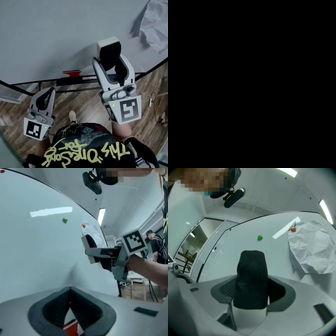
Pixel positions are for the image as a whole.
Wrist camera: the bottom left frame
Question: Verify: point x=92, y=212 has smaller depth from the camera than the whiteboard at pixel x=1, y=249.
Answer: no

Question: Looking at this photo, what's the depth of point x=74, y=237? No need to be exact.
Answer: 37 cm

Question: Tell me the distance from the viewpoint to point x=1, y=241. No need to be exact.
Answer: 11 cm

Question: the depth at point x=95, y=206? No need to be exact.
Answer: 264 cm

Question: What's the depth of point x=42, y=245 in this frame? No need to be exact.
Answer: 21 cm

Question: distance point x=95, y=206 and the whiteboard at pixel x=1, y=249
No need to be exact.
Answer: 317 cm

